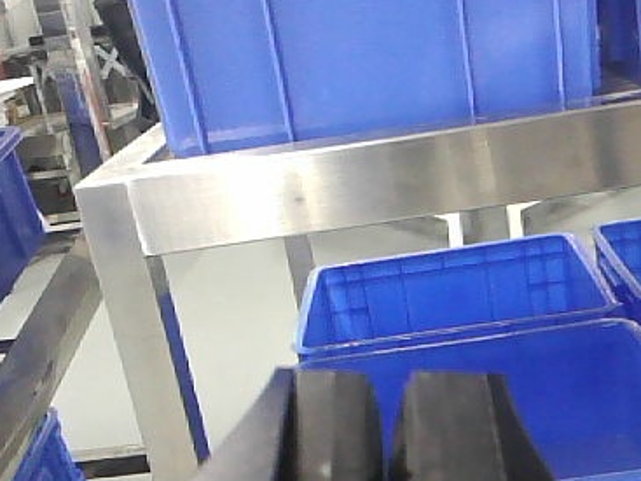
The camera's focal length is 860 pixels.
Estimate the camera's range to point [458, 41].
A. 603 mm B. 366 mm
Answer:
A
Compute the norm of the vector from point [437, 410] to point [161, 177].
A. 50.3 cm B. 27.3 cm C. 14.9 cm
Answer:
A
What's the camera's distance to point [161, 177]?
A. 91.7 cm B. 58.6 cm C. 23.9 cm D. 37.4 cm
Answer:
B
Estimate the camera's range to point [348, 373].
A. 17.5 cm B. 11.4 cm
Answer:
B
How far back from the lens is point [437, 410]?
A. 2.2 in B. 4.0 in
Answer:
B
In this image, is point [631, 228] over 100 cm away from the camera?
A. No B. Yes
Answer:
B
